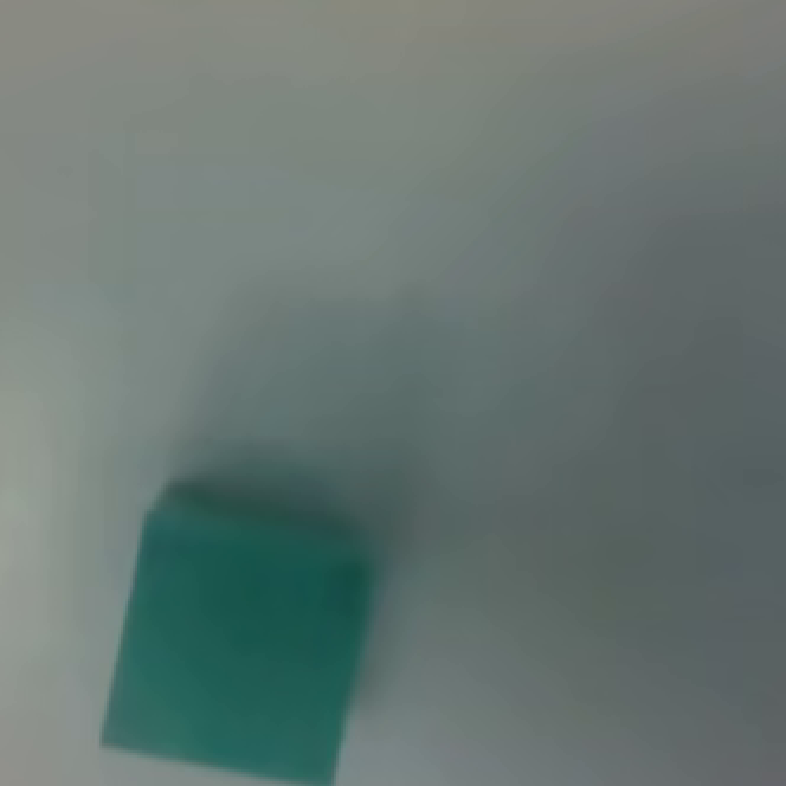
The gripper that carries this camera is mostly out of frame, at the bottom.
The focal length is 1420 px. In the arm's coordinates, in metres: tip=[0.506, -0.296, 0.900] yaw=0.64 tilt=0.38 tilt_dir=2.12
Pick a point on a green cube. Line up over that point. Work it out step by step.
Green cube: at (240, 638)
Where the gripper would land: (285, 581)
Offset right in the picture ≈ -0.008 m
Offset up in the picture ≈ -0.009 m
Picture right, in the arm's axes = (cos(yaw), sin(yaw)) = (cos(0.64), sin(0.64)) = (0.802, 0.597)
Picture up, in the arm's axes = (-sin(yaw), cos(yaw)) = (-0.597, 0.802)
Move = offset right × picture right + offset up × picture up = -0.008 × (0.802, 0.597) + (-0.009) × (-0.597, 0.802) = (-0.001, -0.012) m
Goal = tip + move = (0.506, -0.296) + (-0.001, -0.012) = (0.505, -0.308) m
Distance to move = √((-0.001)² + (-0.012)²) = 0.012 m
Lined up before moving (within 0.02 m)? 0.012 < 0.02, so yes
